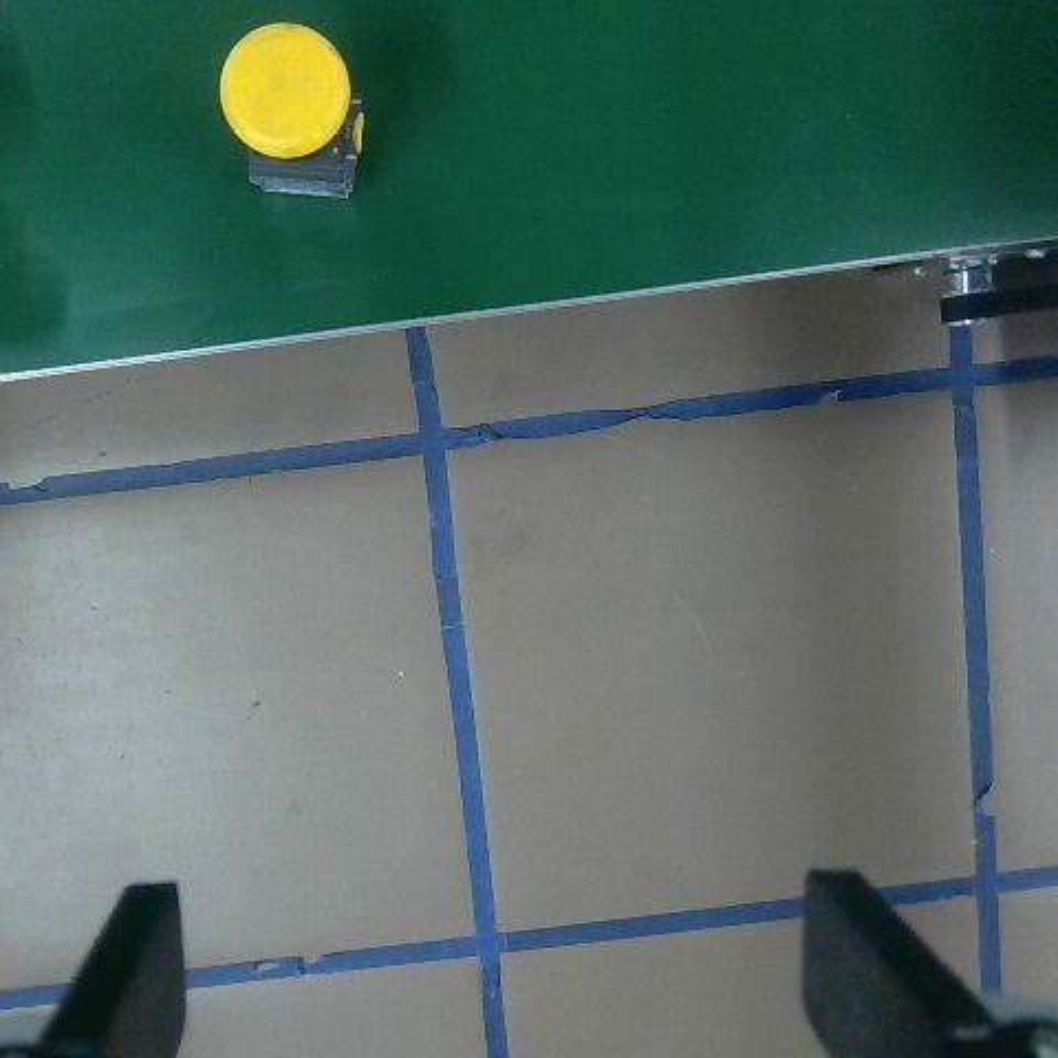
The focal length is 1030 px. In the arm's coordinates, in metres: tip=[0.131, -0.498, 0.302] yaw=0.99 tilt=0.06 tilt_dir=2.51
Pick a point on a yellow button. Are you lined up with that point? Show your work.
Yellow button: at (285, 87)
Spot straight below the gripper: (437, 619)
Gap right in the image ≈ -0.047 m
Gap up in the image ≈ 0.187 m
Image right, in the arm's axes = (cos(yaw), sin(yaw)) = (cos(0.99), sin(0.99)) = (0.549, 0.836)
Image up, in the arm's axes = (-sin(yaw), cos(yaw)) = (-0.836, 0.549)
Move = gap right × image right + gap up × image up = -0.047 × (0.549, 0.836) + 0.187 × (-0.836, 0.549) = (-0.182, 0.063) m
New position = tip + move = (0.131, -0.498) + (-0.182, 0.063) = (-0.051, -0.435) m
Length of the move = √((-0.182)² + 0.063²) = 0.193 m
Lined up (within 0.02 m)? 0.193 ≥ 0.02, so no
